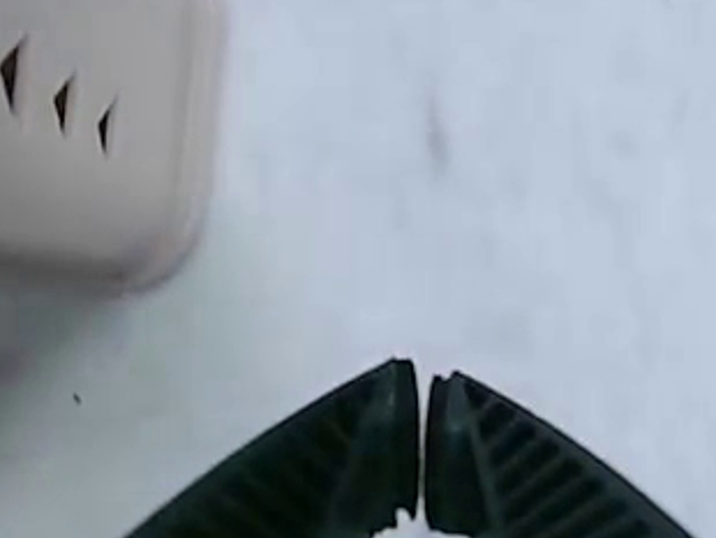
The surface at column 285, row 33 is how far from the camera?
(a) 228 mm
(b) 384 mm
(a) 228 mm
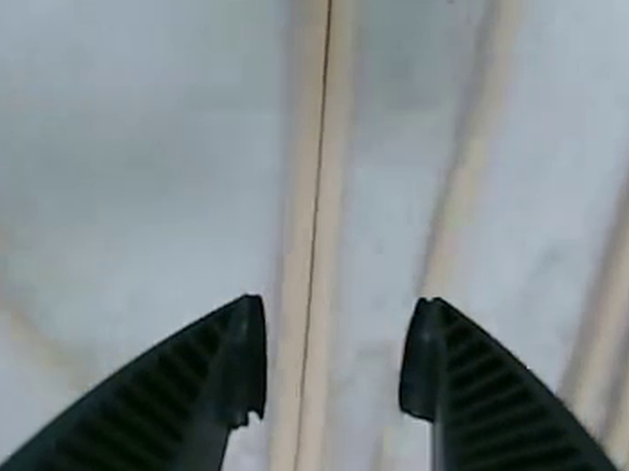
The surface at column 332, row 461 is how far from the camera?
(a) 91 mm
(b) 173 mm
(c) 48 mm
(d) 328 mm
(b) 173 mm
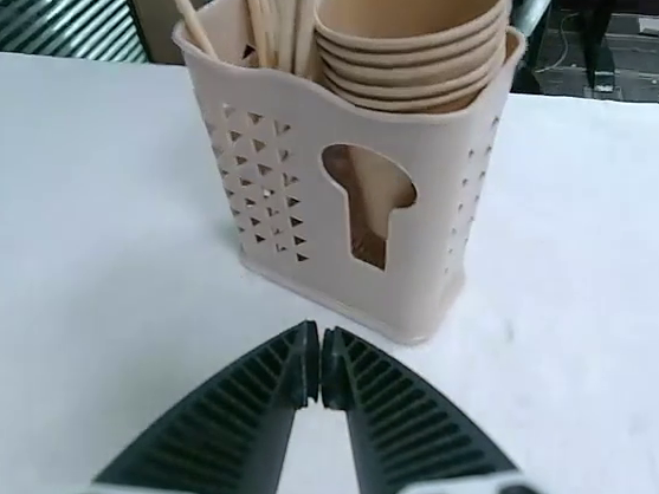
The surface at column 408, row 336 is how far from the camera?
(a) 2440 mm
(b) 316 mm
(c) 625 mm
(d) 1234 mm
(b) 316 mm
